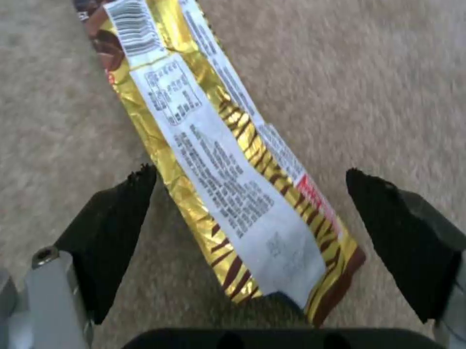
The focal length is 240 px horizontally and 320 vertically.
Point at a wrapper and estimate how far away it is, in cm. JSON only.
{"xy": [144, 40], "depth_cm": 15.2}
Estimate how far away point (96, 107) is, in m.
0.141
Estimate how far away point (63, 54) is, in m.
0.148
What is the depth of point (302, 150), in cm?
15.5
